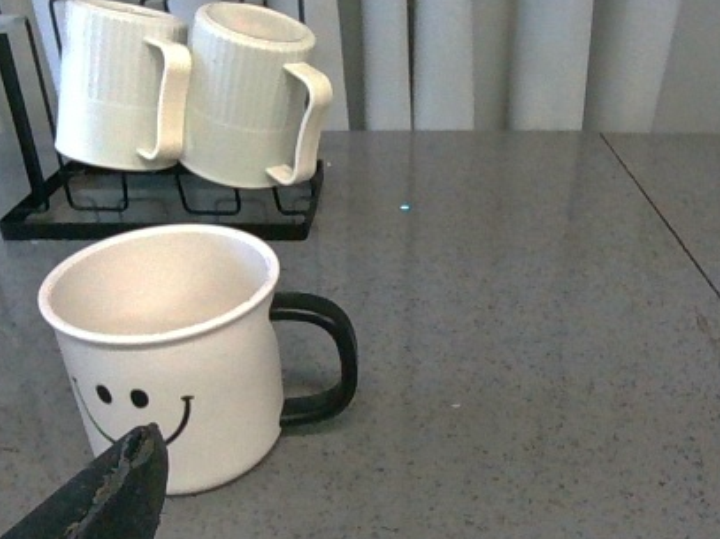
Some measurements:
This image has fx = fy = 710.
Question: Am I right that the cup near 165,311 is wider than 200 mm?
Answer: no

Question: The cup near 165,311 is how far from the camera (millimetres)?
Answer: 348 mm, roughly.

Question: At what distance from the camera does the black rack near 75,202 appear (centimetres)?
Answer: About 58 cm from the camera.

